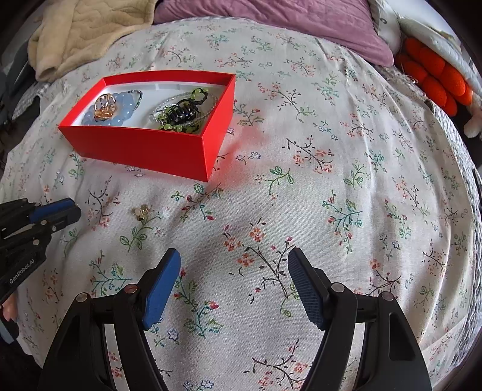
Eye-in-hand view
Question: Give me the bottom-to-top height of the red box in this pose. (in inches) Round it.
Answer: 2

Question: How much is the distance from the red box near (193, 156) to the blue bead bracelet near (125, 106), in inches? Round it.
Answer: 4

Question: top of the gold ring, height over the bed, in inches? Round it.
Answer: 2

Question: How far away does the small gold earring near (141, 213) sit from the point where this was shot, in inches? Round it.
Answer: 6

